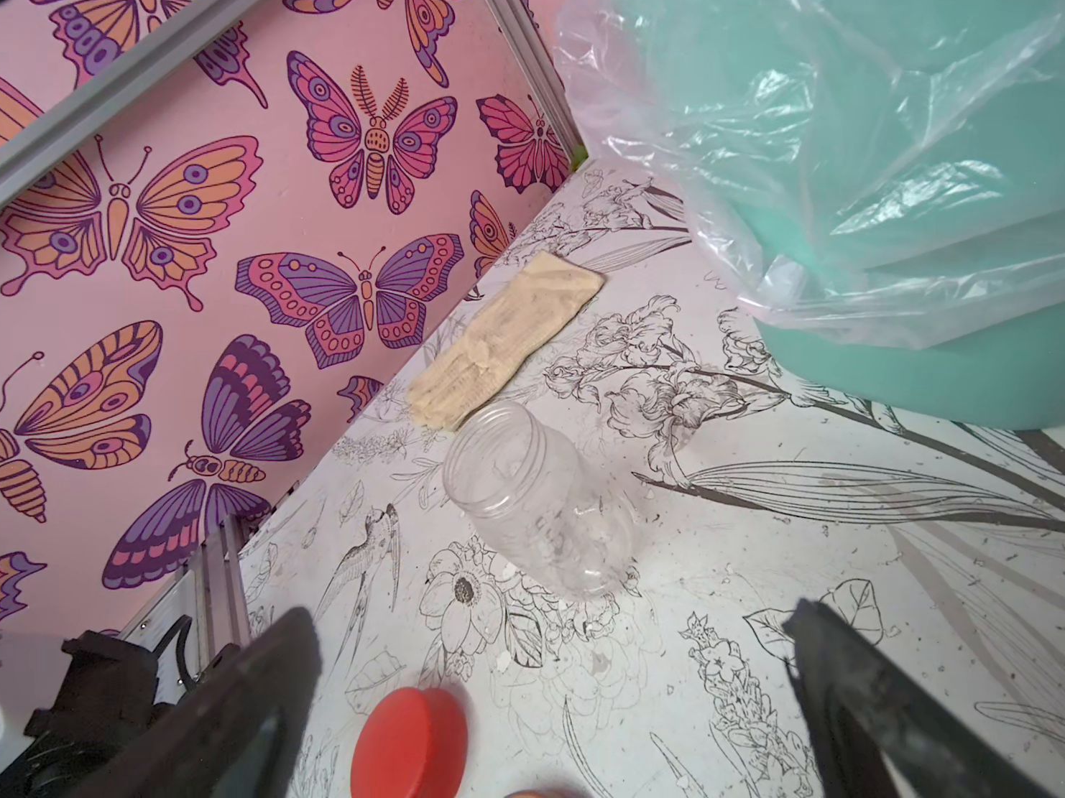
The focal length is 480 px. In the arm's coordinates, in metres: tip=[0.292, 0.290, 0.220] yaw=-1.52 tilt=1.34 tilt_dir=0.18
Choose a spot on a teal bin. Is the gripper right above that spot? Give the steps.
Teal bin: pixel (1041, 368)
Spot straight below the gripper: below the picture
Gap right in the picture ≈ 0.162 m
Gap up in the picture ≈ 0.119 m
Picture right, in the arm's axes = (cos(yaw), sin(yaw)) = (cos(-1.52), sin(-1.52)) = (0.051, -0.999)
Picture up, in the arm's axes = (-sin(yaw), cos(yaw)) = (0.999, 0.051)
Move = gap right * picture right + gap up * picture up = 0.162 * (0.051, -0.999) + 0.119 * (0.999, 0.051) = (0.127, -0.156) m
Target = tip + move = (0.292, 0.290) + (0.127, -0.156) = (0.419, 0.134) m
Distance to move = sqrt(0.127^2 + (-0.156)^2) = 0.201 m
Lined up (within 0.02 m)? 0.201 >= 0.02, so no
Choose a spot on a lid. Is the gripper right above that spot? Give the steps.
Lid: pixel (414, 739)
Spot straight below the gripper: below the picture
Gap right in the picture ≈ -0.202 m
Gap up in the picture ≈ 0.040 m
Picture right, in the arm's axes = (cos(yaw), sin(yaw)) = (cos(-1.52), sin(-1.52)) = (0.051, -0.999)
Picture up, in the arm's axes = (-sin(yaw), cos(yaw)) = (0.999, 0.051)
Move = gap right * picture right + gap up * picture up = -0.202 * (0.051, -0.999) + 0.040 * (0.999, 0.051) = (0.030, 0.204) m
Target = tip + move = (0.292, 0.290) + (0.030, 0.204) = (0.322, 0.494) m
Distance to move = sqrt(0.030^2 + 0.204^2) = 0.206 m
Lined up (within 0.02 m)? 0.206 >= 0.02, so no
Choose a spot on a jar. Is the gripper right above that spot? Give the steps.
Jar: pixel (547, 512)
Spot straight below the gripper: below the picture
Gap right in the picture ≈ -0.068 m
Gap up in the picture ≈ 0.107 m
Picture right, in the arm's axes = (cos(yaw), sin(yaw)) = (cos(-1.52), sin(-1.52)) = (0.051, -0.999)
Picture up, in the arm's axes = (-sin(yaw), cos(yaw)) = (0.999, 0.051)
Move = gap right * picture right + gap up * picture up = -0.068 * (0.051, -0.999) + 0.107 * (0.999, 0.051) = (0.103, 0.073) m
Target = tip + move = (0.292, 0.290) + (0.103, 0.073) = (0.395, 0.363) m
Distance to move = sqrt(0.103^2 + 0.073^2) = 0.126 m
Lined up (within 0.02 m)? 0.126 >= 0.02, so no
